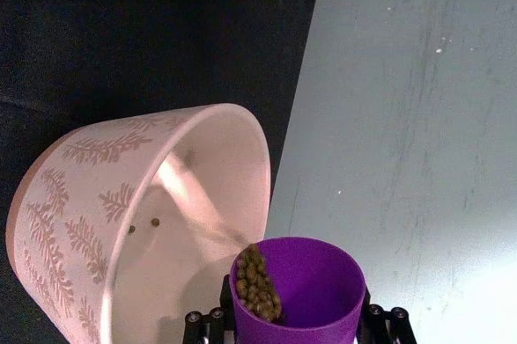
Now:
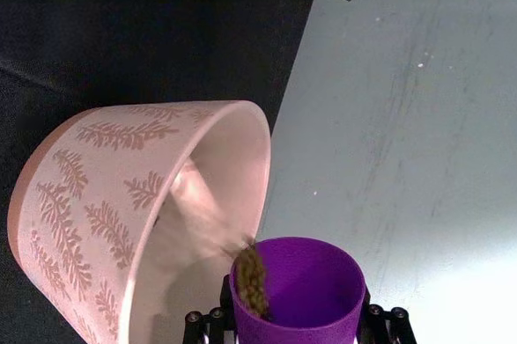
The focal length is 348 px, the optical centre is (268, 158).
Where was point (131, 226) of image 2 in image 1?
[104, 240]
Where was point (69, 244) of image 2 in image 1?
[53, 261]
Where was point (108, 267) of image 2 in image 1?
[86, 283]
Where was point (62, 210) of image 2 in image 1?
[46, 228]
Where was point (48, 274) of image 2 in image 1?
[40, 293]
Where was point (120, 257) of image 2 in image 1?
[95, 271]
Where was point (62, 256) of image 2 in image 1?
[48, 274]
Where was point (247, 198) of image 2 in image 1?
[251, 202]
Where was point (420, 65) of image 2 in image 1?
[438, 51]
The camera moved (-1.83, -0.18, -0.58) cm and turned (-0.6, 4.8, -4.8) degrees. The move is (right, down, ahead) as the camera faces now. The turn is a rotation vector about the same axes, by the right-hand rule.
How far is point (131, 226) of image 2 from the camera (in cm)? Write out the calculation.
In image 1: (104, 240)
Lens distortion: small
Without the rotation = (104, 240) rotated by (0.6, -4.8, 4.8) degrees = (61, 224)
Parallax in x = 61 - 131 = -70 px
Pixels from centre = 61 - 268 = -207 px
Depth = (focal length · move right - pixels from centre · move ahead) / parallax = (348 · (-1.83) - (-207) · (-0.58)) / (-70) = (-636.84 - 120.06) / (-70) = -756.9 / (-70) = 10.8 cm
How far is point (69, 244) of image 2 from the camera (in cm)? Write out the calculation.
In image 1: (53, 261)
Lens distortion: small
Without the rotation = (53, 261) rotated by (0.6, -4.8, 4.8) degrees = (3, 242)
Parallax in x = 3 - 69 = -66 px
Pixels from centre = 3 - 268 = -265 px
Depth = (focal length · move right - pixels from centre · move ahead) / parallax = (348 · (-1.83) - (-265) · (-0.58)) / (-66) = (-636.84 - 153.7) / (-66) = -790.54 / (-66) = 12.0 cm
